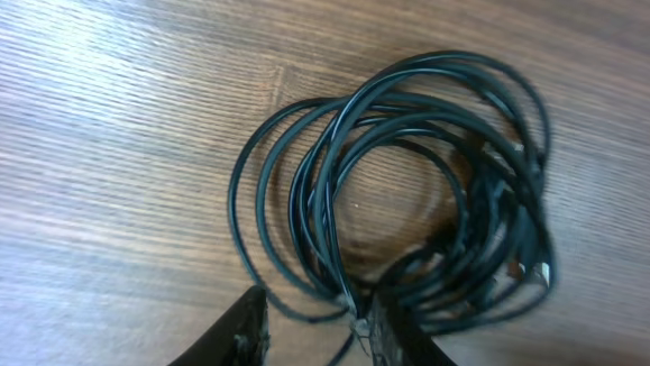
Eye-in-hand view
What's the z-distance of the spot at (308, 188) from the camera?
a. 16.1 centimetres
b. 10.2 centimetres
a.
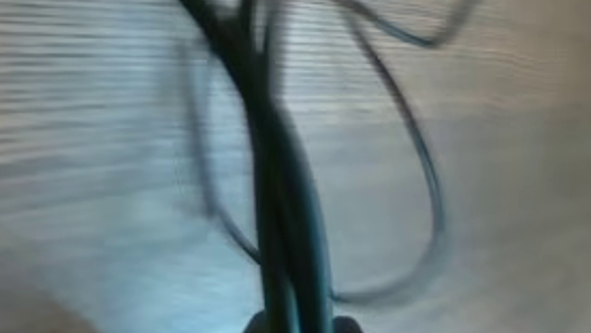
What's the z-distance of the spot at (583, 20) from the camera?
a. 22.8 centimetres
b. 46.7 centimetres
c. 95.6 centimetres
b.
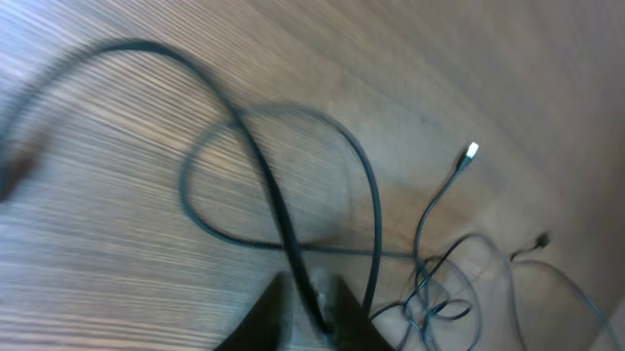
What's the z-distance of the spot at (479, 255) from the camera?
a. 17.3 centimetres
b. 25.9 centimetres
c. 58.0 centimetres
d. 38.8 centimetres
d.
